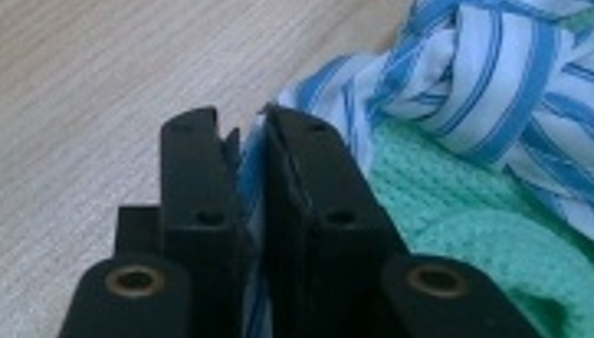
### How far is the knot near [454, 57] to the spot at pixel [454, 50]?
1 millimeter

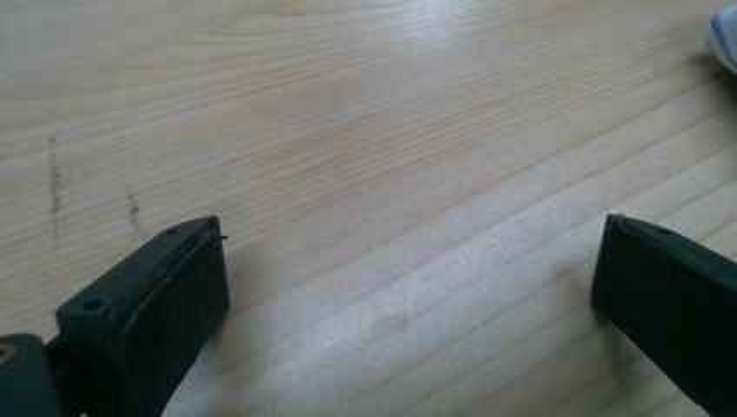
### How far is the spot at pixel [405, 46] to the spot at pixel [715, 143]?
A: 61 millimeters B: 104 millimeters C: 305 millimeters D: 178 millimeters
B

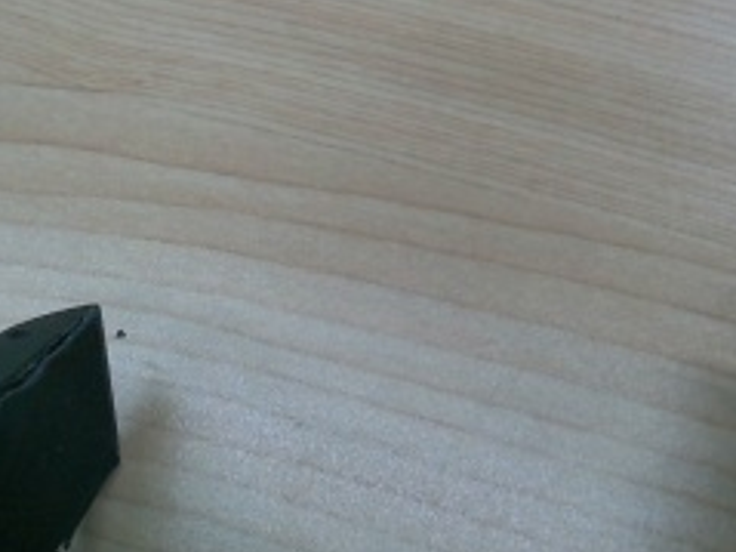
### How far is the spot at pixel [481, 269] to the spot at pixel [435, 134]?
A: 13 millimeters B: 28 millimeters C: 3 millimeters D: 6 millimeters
B

